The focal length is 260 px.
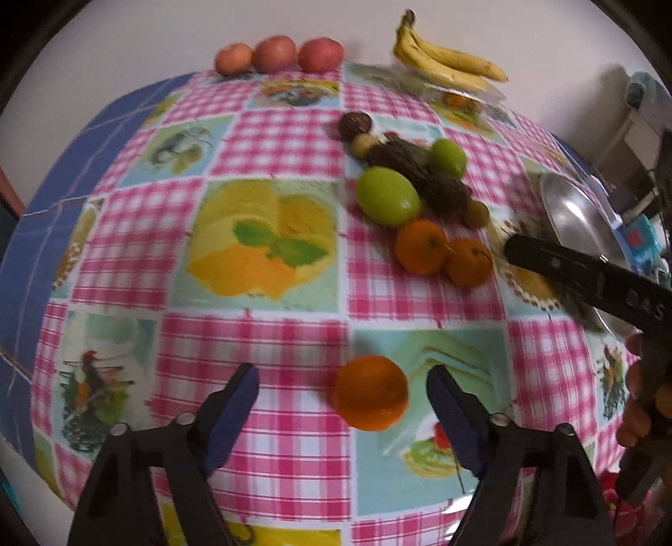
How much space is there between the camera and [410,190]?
0.163 m

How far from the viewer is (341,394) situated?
11.5cm

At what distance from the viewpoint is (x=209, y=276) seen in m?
0.158

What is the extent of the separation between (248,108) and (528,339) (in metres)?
0.380

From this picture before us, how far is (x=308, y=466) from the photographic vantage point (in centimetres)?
11.9

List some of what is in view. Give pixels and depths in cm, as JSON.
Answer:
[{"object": "checked tablecloth", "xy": [269, 143], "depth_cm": 21.6}, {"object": "lone orange", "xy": [371, 393], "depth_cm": 11.2}]

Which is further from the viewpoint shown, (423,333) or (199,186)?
(199,186)

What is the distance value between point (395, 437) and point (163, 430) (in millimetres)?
119

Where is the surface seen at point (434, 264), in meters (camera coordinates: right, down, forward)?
(0.060, -0.020, 0.156)

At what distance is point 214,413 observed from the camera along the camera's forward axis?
72 mm

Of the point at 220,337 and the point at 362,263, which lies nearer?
the point at 220,337

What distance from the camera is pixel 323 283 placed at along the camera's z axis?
0.165m

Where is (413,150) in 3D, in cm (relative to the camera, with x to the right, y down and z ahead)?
(7.8, -15.3, 23.3)

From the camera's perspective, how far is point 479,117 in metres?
0.307

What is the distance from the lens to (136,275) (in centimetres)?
15.0

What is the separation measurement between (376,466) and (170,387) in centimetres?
13.1

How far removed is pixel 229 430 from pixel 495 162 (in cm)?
35.9
